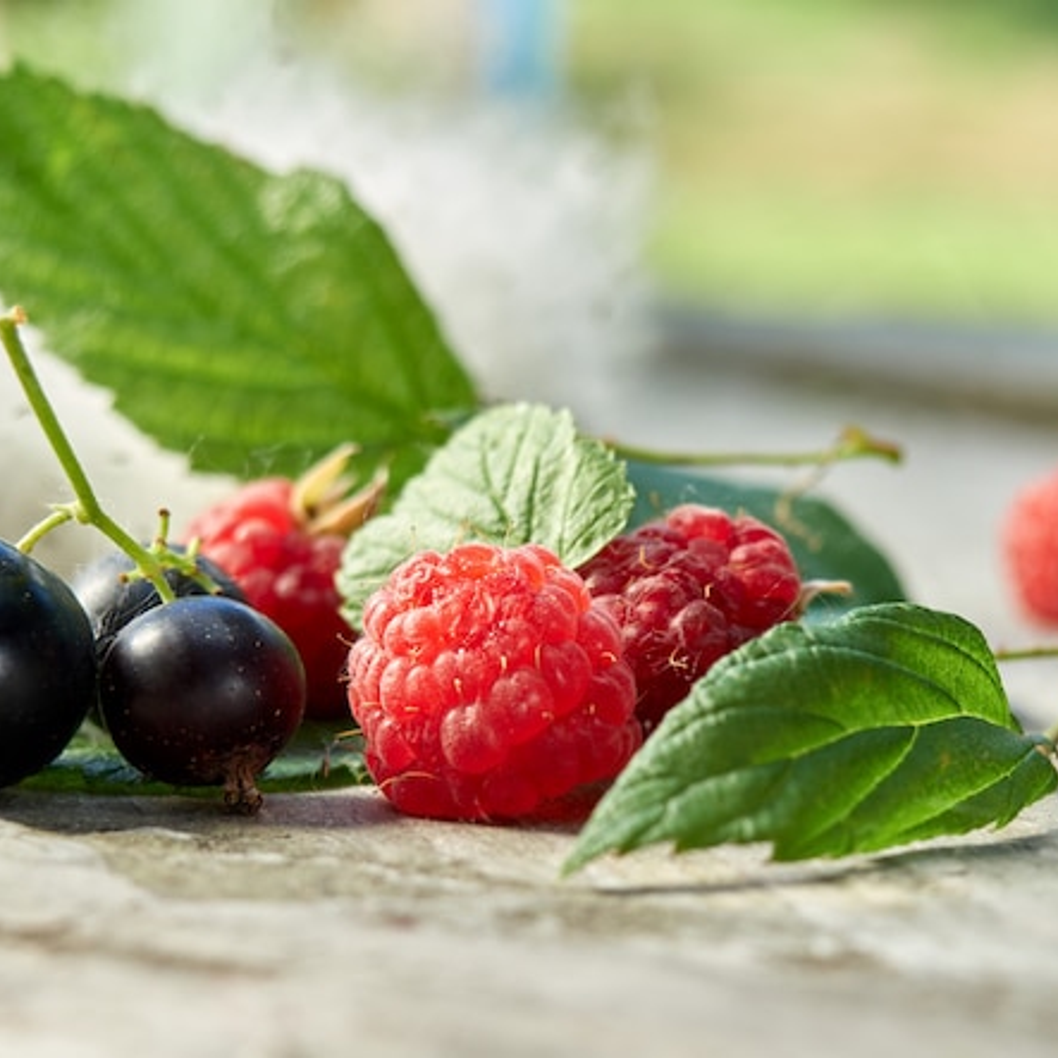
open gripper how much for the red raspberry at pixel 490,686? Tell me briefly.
1.6 centimetres or so.

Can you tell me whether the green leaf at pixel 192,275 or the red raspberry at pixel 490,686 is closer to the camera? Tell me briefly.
The red raspberry, I think.

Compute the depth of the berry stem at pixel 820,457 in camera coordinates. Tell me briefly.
19.4 centimetres from the camera.

